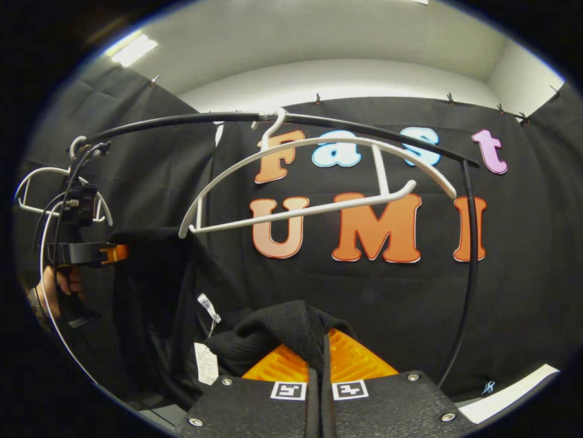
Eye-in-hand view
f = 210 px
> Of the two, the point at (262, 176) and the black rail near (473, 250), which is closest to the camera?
the black rail near (473, 250)
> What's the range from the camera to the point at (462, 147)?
0.630 metres
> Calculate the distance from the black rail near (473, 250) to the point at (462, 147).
0.716 metres
